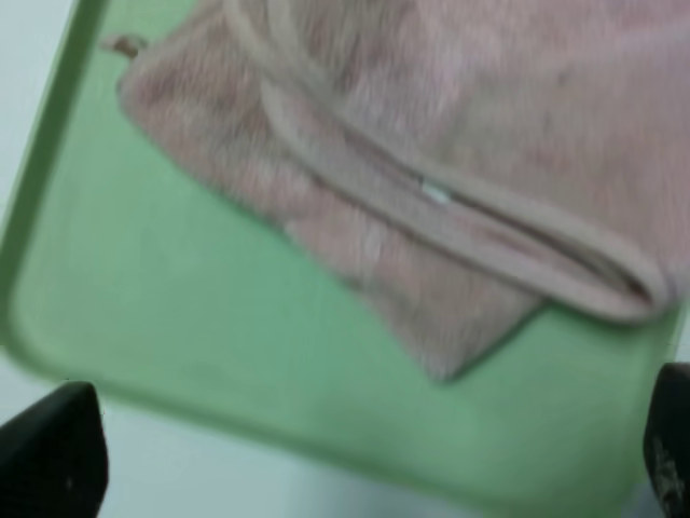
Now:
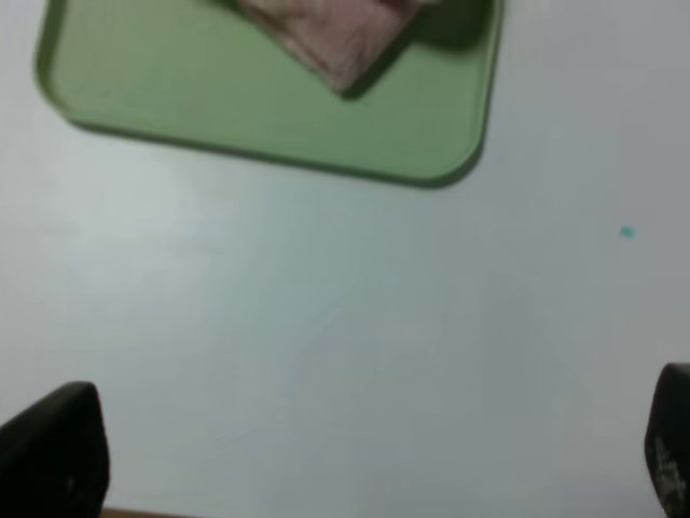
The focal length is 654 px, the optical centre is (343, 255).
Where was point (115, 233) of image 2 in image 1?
out of view
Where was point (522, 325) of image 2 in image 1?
out of view
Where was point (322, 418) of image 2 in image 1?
out of view
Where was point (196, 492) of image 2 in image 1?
out of view
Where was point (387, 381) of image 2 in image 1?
out of view
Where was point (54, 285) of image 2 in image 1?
out of view
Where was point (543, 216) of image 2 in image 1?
out of view
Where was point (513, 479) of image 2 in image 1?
out of view
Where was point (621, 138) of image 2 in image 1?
out of view
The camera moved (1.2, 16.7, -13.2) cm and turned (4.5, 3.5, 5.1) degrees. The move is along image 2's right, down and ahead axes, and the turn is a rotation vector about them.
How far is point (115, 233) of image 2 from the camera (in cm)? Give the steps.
Same point in image 1: out of view, so can't triangulate
Depth by eye ≈ 38.7 cm
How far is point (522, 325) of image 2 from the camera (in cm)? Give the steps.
Same point in image 1: out of view, so can't triangulate
Depth by eye ≈ 38.1 cm
